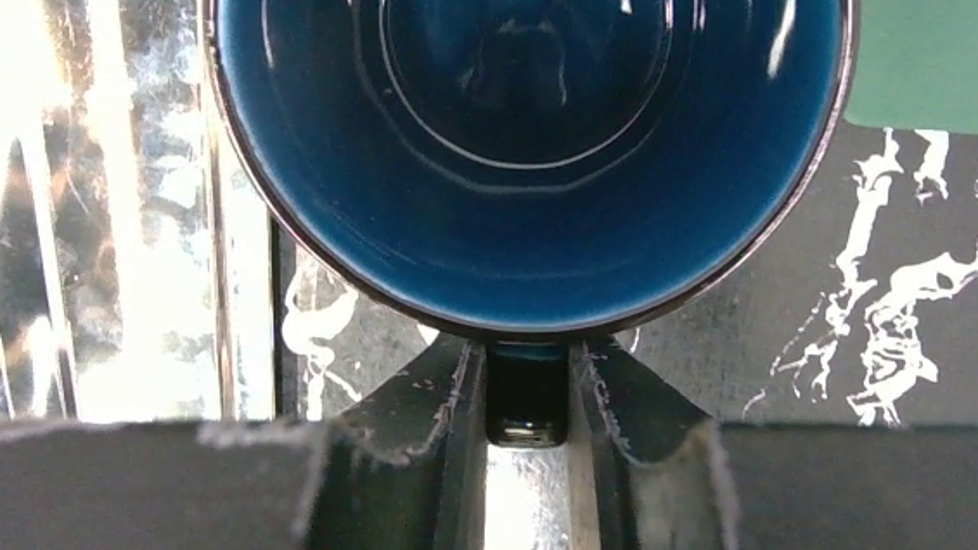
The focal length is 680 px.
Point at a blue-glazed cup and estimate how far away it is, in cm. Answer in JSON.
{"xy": [534, 37], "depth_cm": 15.9}
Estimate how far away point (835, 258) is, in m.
0.198
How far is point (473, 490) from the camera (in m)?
0.077
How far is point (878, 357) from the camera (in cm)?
20.9
